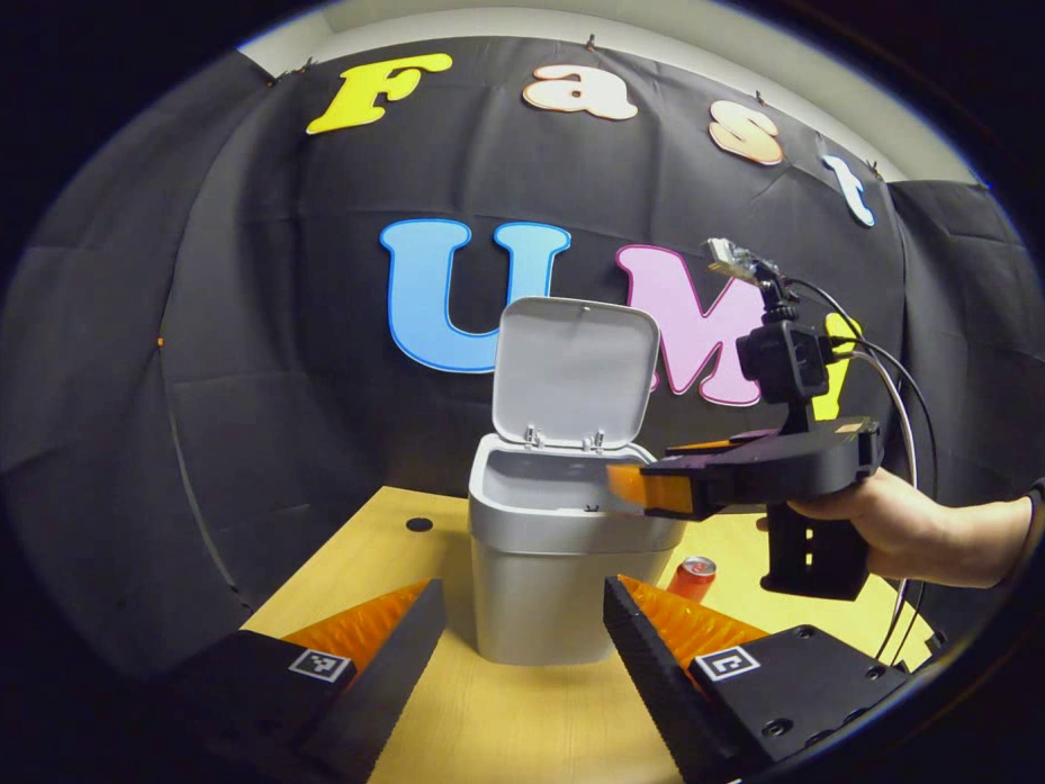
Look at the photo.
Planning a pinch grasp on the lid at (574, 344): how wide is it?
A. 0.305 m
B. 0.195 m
B
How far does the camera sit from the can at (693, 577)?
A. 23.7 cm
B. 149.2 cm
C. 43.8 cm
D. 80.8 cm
C
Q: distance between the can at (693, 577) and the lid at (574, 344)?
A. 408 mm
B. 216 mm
A
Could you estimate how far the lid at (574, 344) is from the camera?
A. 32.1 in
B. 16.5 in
B
